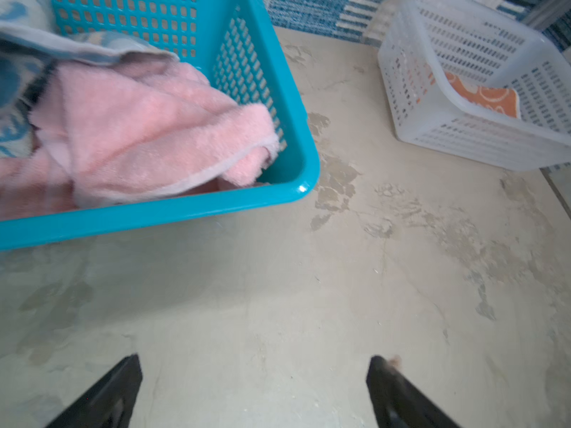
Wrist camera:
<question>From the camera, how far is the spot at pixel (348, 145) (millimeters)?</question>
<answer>361 millimeters</answer>
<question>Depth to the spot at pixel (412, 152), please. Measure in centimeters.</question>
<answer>41.0 centimeters</answer>
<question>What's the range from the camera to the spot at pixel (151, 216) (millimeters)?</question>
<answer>122 millimeters</answer>
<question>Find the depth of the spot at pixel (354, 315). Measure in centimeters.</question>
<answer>27.0 centimeters</answer>
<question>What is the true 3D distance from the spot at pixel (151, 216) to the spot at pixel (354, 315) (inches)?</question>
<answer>9.0 inches</answer>
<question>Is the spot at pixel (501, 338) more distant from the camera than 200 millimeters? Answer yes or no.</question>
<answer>Yes</answer>
